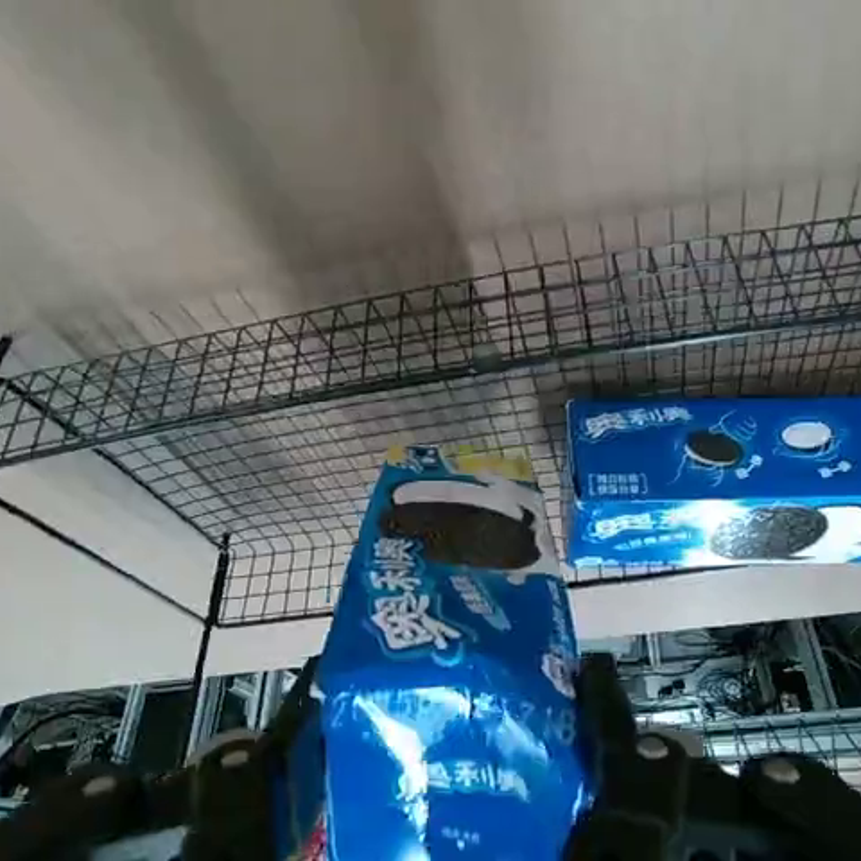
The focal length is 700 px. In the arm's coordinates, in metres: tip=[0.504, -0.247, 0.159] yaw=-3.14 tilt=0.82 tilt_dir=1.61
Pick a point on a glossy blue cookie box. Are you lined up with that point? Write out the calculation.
Glossy blue cookie box: at (782, 476)
Going straight down, the gripper lands at: (463, 503)
Offset right in the image ≈ 0.127 m
Offset up in the image ≈ -0.082 m, ignoring height (the point only appears above the landing spot because of the viewpoint)
Image right, in the arm's axes = (cos(yaw), sin(yaw)) = (cos(-3.14), sin(-3.14)) = (-1.000, -0.002)
Image up, in the arm's axes = (-sin(yaw), cos(yaw)) = (0.002, -1.000)
Move = offset right × image right + offset up × image up = 0.127 × (-1.000, -0.002) + (-0.082) × (0.002, -1.000) = (-0.127, 0.082) m
Goal = tip + move = (0.504, -0.247) + (-0.127, 0.082) = (0.377, -0.165) m
Length of the move = √((-0.127)² + 0.082²) = 0.151 m
Lined up (within 0.02 m)? 0.151 ≥ 0.02, so no
